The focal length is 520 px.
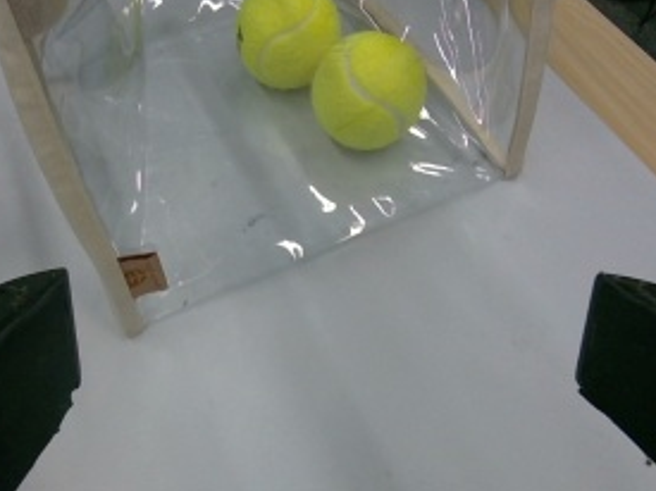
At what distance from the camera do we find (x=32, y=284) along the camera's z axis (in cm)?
7.7

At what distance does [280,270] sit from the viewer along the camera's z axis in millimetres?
288

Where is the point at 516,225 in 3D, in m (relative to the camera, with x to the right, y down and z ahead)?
(0.109, -0.012, 0.312)

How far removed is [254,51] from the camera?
1.043 feet

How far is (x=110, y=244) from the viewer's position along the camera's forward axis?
209mm

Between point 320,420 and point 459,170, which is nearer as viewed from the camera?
point 320,420

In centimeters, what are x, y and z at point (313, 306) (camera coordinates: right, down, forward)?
(-0.8, 3.3, 27.9)

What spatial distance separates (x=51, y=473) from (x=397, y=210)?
228 mm

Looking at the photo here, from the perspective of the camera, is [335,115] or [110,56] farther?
[110,56]

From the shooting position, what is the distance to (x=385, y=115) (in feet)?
0.960

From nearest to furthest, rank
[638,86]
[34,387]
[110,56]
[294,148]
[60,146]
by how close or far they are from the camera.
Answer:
[34,387]
[60,146]
[294,148]
[110,56]
[638,86]

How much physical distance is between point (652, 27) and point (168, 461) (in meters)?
1.619

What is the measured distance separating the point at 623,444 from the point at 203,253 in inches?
9.13

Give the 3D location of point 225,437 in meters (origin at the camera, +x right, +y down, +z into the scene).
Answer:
(-0.049, 0.092, 0.243)

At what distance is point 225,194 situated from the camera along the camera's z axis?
31.0cm

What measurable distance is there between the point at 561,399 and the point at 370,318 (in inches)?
3.97

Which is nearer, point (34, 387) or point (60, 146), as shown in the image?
point (34, 387)

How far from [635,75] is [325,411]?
34.7cm

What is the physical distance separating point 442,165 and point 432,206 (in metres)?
0.031

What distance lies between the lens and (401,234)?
0.304 m

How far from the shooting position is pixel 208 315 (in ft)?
0.892

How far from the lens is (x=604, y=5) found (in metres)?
1.442

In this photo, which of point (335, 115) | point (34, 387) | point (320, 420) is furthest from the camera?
point (335, 115)
